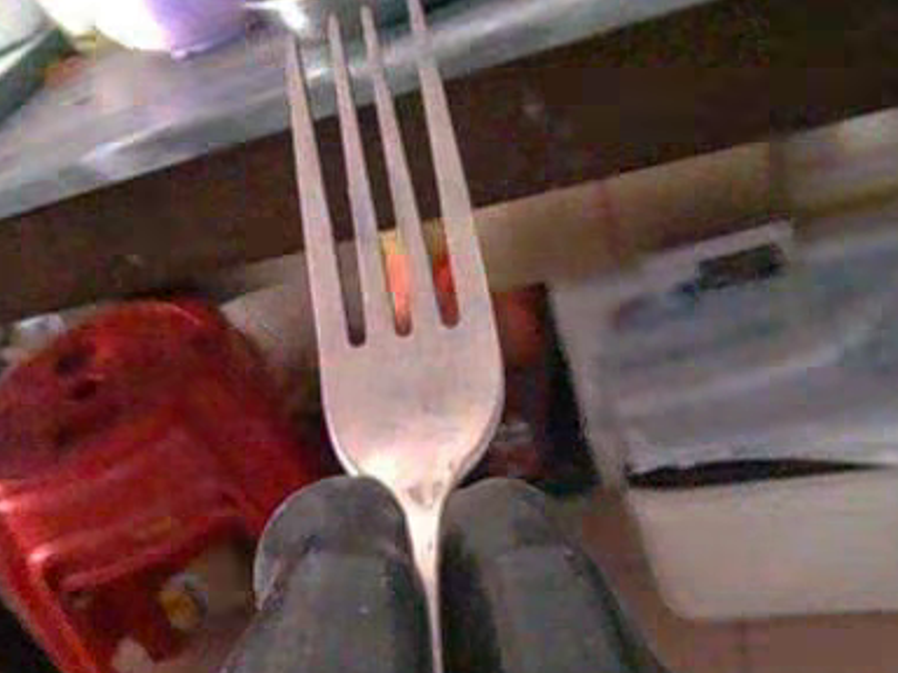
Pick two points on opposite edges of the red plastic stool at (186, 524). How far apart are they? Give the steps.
Actual size: about 28.4 cm
Edge pixels: (29, 625), (301, 451)
Apparent size = sqrt((301 - 29)^2 + (625 - 451)^2) = 323 px
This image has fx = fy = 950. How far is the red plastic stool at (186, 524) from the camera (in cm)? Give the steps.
Depth = focal length * actual size / apparent size = 950 * 28.4 / 323 = 83.5 cm
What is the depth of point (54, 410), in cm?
86.2
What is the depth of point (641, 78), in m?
0.385
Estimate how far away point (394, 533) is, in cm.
8.5
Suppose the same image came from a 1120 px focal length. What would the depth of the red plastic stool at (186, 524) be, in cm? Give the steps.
Depth = focal length * actual size / apparent size = 1120 * 28.4 / 323 = 98.5 cm
